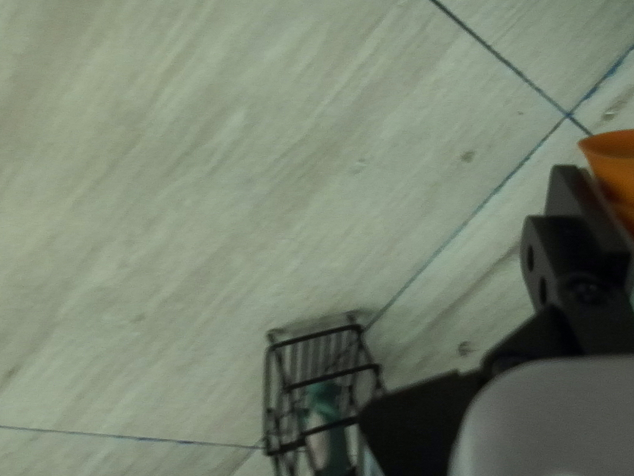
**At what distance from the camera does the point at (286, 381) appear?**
About 39.6 cm

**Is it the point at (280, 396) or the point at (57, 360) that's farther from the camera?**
The point at (280, 396)

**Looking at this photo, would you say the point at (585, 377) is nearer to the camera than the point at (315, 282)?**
Yep

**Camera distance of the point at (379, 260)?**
About 37.4 cm

